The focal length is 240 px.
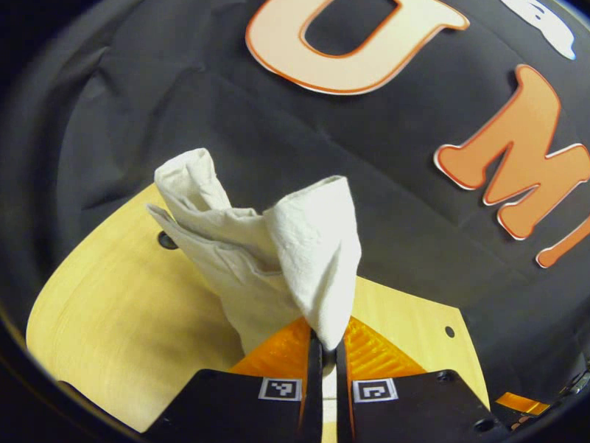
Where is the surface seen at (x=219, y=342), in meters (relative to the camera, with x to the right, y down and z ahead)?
(-0.135, 0.232, 0.336)

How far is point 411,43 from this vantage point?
0.208 m

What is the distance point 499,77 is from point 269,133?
41.5 centimetres

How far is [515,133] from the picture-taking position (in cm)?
23.3

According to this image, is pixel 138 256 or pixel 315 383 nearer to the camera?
pixel 315 383

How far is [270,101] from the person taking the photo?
13.37 inches

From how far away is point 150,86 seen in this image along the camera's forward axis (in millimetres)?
321

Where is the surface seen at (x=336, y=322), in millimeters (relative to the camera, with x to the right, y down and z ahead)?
(18, 55, 101)

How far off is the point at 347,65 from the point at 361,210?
0.999 feet

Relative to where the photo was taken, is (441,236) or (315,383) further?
(441,236)

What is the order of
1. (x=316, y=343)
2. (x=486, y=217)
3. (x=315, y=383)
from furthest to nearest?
(x=486, y=217) → (x=316, y=343) → (x=315, y=383)

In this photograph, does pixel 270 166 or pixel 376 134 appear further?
pixel 270 166

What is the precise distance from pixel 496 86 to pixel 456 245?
406 millimetres

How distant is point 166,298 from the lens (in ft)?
1.160

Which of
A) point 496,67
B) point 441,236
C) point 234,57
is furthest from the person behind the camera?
point 441,236

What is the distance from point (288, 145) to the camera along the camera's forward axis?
0.388 meters

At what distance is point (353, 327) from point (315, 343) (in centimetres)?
2.5

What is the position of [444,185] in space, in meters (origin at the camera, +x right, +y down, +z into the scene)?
(0.267, -0.073, 0.354)

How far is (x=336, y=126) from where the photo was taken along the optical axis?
34.0 cm

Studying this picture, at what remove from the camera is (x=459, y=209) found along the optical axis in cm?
37.8

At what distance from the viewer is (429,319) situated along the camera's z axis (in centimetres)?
61.6

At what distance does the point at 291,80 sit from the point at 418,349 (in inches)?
30.21

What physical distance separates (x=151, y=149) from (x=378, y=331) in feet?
2.430
